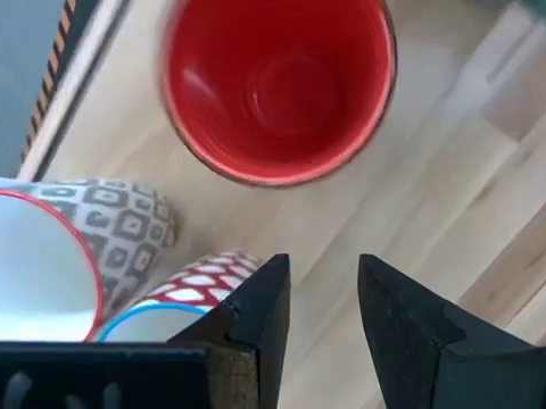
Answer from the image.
What horizontal direction, left or right, takes the grey-patterned mug @ (x=8, y=261) to the red-patterned mug @ (x=197, y=297) in this picture?
A) left
B) right
Answer:
B
the spot where the red mug @ (x=275, y=84) is: what camera-relative move (left/right, up/down, forward/back) gets the grey-patterned mug @ (x=8, y=261) there?
A) left: 0.118 m, down: 0.102 m, forward: 0.066 m
B) right: 0.118 m, up: 0.102 m, forward: 0.066 m
C) left: 0.118 m, up: 0.102 m, forward: 0.066 m
D) right: 0.118 m, down: 0.102 m, forward: 0.066 m
Answer:
B
